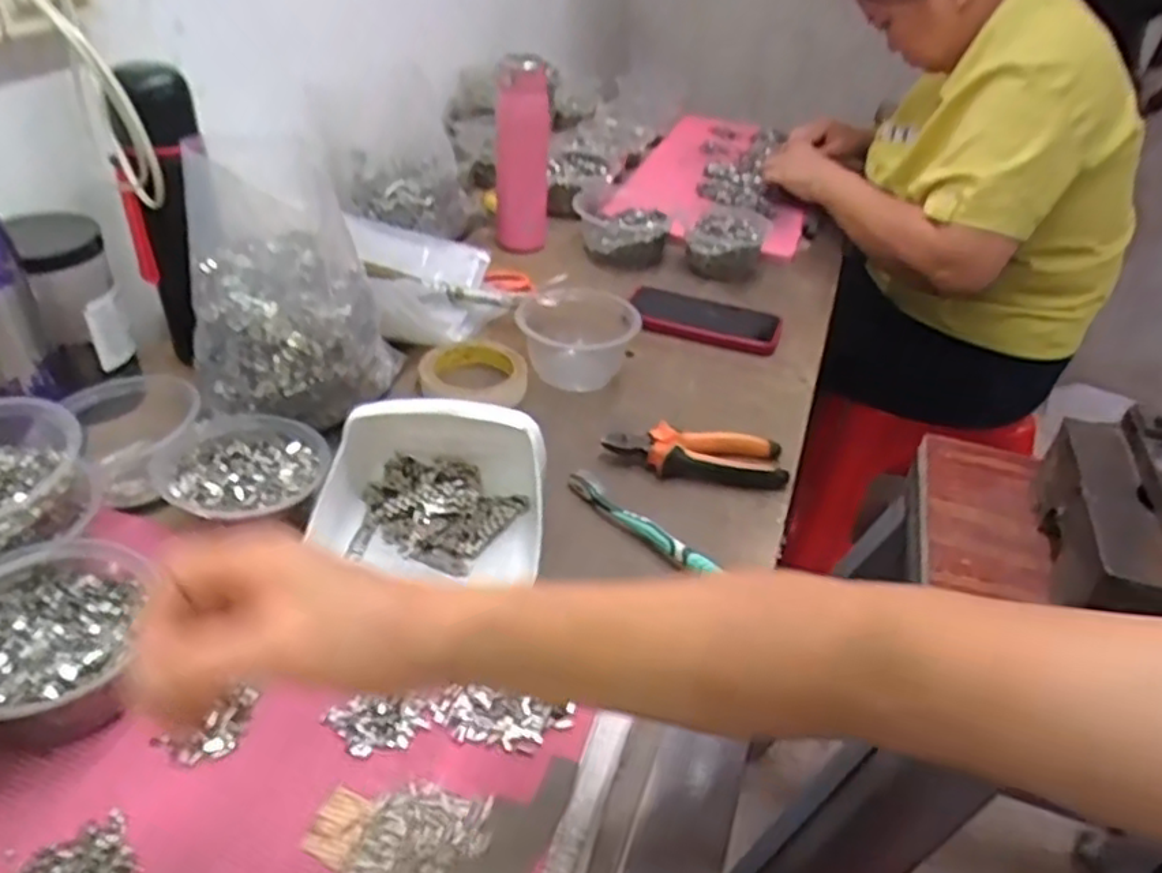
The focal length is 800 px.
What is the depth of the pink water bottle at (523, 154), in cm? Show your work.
Edges: (523, 55), (523, 253)
True span across the line of sight ~ 24.5 cm
Apparent span = 253 - 55 = 198 px
Depth = focal length * true span / apparent span = 800 * 24.5 / 198 = 99.0 cm
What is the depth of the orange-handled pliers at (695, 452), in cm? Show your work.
Edges: (600, 444), (787, 470)
True span across the line of sight ~ 15.8 cm
Apparent span = sqrt((787 - 600)**2 + (470 - 444)**2) = 189 px
Depth = focal length * true span / apparent span = 800 * 15.8 / 189 = 66.9 cm
